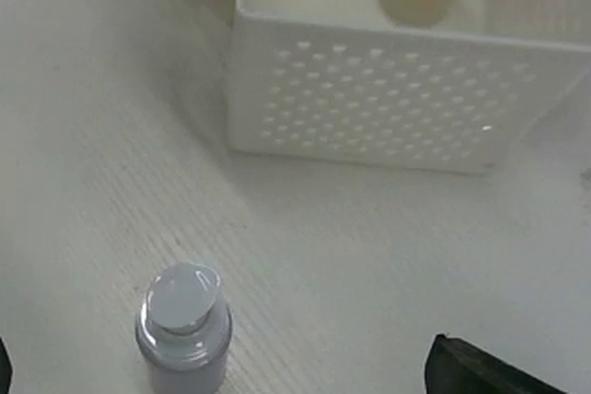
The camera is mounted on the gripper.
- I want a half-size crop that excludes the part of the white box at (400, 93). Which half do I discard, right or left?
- right
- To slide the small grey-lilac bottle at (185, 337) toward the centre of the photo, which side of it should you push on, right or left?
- left
